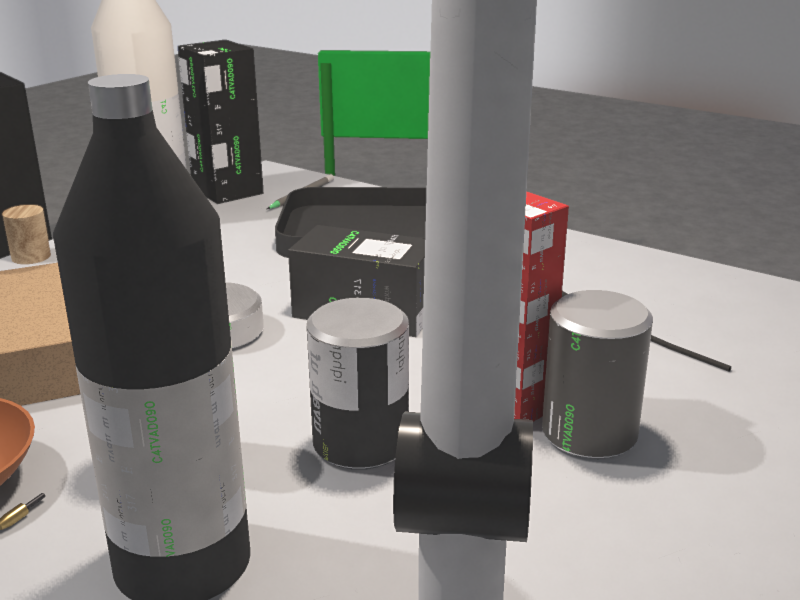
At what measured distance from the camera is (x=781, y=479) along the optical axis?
69.0 cm

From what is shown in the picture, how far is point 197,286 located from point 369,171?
378.7 centimetres

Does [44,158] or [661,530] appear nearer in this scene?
[661,530]

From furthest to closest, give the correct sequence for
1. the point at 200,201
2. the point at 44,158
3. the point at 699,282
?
the point at 44,158 → the point at 699,282 → the point at 200,201

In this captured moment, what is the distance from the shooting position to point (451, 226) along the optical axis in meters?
0.383

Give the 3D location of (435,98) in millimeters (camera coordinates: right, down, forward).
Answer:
(14, -80, 378)

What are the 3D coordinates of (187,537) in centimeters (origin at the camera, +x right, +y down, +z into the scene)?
(-12.5, 14.0, 55.7)

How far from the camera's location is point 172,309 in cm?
49.6

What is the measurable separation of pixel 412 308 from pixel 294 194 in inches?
14.46

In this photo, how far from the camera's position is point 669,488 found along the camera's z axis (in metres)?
0.681

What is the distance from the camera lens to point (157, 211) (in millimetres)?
482

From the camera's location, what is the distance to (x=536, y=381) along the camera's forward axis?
743 mm

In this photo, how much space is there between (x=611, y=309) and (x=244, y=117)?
2.158 feet

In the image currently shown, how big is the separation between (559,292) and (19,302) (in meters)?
0.476

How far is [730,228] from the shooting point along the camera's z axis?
3.606m

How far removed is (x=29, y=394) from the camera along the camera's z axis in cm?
78.3

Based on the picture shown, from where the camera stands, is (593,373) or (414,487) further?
(593,373)

